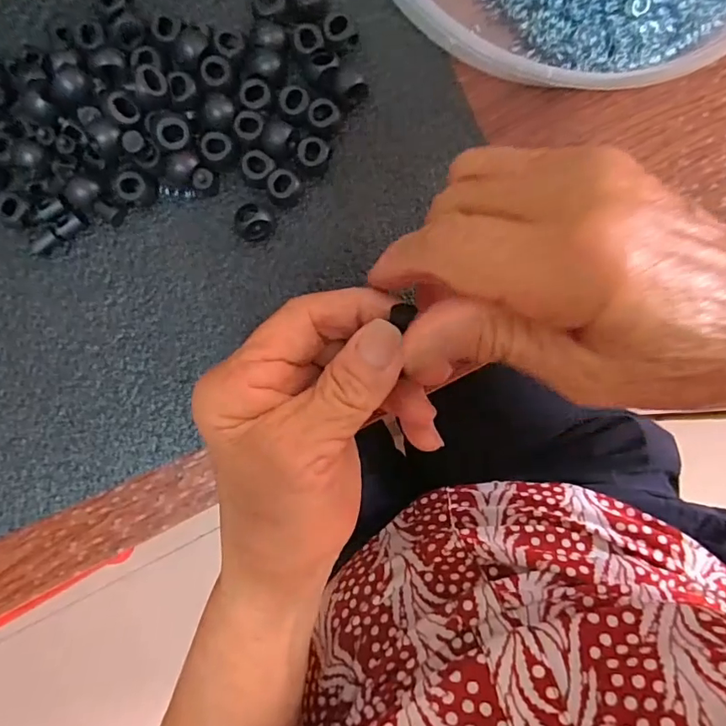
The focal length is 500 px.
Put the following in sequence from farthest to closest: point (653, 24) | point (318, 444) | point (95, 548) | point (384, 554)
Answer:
point (384, 554), point (95, 548), point (653, 24), point (318, 444)

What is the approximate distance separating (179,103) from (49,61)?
0.061 m

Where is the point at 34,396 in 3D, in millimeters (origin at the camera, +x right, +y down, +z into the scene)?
(-167, 17, 253)

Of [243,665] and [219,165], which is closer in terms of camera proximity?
[243,665]

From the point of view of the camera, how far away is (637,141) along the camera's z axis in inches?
9.88

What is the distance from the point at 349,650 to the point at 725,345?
255 mm

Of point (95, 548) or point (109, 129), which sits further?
point (95, 548)

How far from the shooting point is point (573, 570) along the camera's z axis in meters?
0.269

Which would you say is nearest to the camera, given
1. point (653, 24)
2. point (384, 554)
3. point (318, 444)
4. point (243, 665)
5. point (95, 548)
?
point (318, 444)

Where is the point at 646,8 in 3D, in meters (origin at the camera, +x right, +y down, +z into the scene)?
(0.127, -0.159, 0.223)

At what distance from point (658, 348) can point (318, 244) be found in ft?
0.539

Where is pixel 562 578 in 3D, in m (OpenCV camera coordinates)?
(0.107, 0.116, 0.267)

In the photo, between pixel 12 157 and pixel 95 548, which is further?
pixel 95 548

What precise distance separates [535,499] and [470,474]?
122 millimetres

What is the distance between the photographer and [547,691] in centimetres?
21.0

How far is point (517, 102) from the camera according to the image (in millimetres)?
246

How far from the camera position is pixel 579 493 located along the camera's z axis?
31.6 centimetres

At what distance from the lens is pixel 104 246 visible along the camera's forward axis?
9.67 inches

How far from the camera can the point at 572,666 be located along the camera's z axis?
0.708 ft

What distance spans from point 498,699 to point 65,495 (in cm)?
22.8

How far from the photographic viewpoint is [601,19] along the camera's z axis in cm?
22.9

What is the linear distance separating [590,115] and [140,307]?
9.67 inches

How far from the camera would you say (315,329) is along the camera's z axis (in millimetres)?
178
